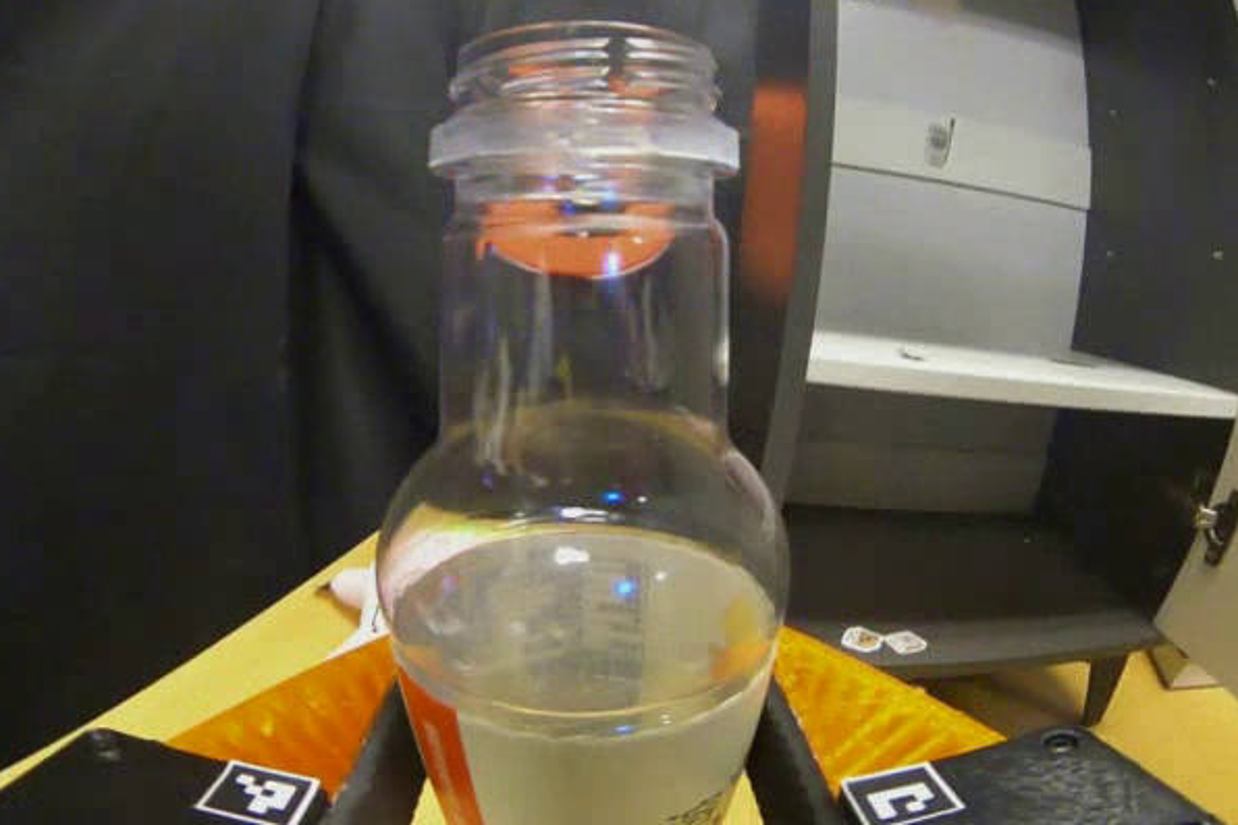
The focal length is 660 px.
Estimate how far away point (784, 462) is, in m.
0.301
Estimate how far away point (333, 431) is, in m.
0.821
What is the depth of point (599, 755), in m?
0.075
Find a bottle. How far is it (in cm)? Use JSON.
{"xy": [584, 526], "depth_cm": 8.1}
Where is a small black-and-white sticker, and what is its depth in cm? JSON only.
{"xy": [262, 796], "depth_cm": 6.2}
